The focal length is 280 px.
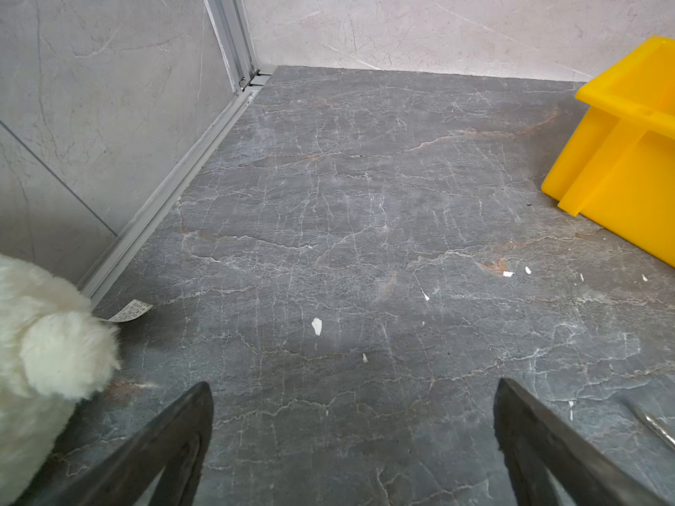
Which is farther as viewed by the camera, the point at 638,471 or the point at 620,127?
the point at 620,127

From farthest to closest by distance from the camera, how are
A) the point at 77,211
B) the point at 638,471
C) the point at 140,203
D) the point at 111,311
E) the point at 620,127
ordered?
the point at 140,203 > the point at 77,211 > the point at 111,311 > the point at 620,127 > the point at 638,471

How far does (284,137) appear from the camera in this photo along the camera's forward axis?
0.30 meters

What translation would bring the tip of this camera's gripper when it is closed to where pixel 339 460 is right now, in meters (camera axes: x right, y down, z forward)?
(-0.004, 0.045, 0.044)

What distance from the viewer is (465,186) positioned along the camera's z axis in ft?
0.76

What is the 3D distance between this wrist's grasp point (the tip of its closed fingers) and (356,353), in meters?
0.07

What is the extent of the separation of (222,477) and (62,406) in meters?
0.08

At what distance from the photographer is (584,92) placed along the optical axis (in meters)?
0.16

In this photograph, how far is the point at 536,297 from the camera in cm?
17.3

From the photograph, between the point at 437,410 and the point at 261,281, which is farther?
the point at 261,281

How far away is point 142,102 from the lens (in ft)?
0.97

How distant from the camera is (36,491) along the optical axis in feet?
0.48

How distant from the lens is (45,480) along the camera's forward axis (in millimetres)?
149

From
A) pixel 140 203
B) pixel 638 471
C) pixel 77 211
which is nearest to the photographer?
pixel 638 471

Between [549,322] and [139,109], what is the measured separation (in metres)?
0.39

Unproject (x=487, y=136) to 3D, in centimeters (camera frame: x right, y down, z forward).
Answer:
(14.9, -10.8, 26.8)

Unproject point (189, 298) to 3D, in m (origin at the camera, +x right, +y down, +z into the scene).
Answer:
(-0.099, 0.029, 0.199)

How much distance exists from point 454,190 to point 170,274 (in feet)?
0.75

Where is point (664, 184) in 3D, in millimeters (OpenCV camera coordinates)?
(194, -38, 154)

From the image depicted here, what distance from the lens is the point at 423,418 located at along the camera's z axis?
145 mm

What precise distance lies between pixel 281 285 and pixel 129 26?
0.28m

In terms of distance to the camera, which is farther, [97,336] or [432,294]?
[432,294]

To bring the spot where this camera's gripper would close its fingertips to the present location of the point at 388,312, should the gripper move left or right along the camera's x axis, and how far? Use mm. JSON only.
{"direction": "right", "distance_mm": 28}

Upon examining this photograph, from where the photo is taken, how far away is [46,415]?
0.420 ft

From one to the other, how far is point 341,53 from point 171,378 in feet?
1.30

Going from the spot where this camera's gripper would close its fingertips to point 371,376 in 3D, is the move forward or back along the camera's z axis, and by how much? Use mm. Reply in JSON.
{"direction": "forward", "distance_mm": 63}

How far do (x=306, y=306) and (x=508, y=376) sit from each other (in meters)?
0.12
